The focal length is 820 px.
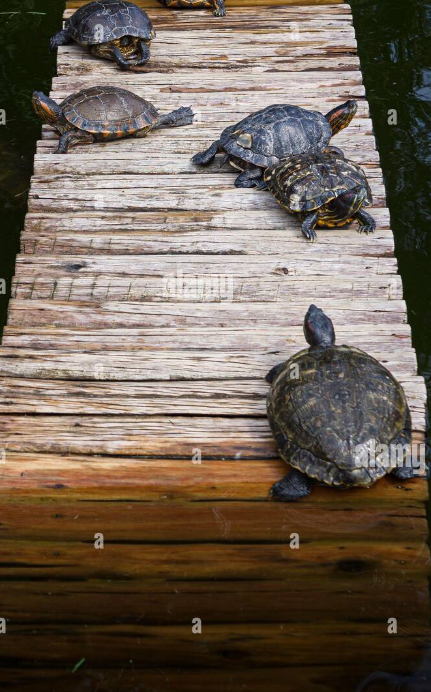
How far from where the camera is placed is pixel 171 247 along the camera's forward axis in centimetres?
474

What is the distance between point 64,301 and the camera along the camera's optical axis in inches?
174

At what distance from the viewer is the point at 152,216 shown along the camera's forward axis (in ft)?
16.3

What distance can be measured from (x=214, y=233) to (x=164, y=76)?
2.03 meters

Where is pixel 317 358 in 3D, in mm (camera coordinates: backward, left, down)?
(-3710, -456, 55)

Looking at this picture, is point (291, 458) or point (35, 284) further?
point (35, 284)

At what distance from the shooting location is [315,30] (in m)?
6.85

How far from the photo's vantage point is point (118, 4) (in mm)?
6442

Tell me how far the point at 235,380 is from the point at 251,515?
71 cm

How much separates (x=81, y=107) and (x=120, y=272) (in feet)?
4.90

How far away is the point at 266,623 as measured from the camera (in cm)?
331

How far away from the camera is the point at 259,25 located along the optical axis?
22.9 feet

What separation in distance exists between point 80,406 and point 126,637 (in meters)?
1.14

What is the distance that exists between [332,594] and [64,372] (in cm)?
166

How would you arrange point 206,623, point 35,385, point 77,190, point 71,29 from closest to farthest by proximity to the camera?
point 206,623 → point 35,385 → point 77,190 → point 71,29

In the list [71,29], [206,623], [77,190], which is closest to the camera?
[206,623]

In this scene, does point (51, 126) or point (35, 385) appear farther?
point (51, 126)

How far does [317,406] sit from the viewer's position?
353 cm

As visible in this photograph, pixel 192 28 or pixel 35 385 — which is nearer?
pixel 35 385

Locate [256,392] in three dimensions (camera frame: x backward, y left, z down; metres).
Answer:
(-3.99, -0.20, 0.22)

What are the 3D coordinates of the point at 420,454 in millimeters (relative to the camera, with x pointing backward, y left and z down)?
(-3720, -918, 486)

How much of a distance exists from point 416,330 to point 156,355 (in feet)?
6.11

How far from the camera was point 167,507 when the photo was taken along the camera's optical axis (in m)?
3.65
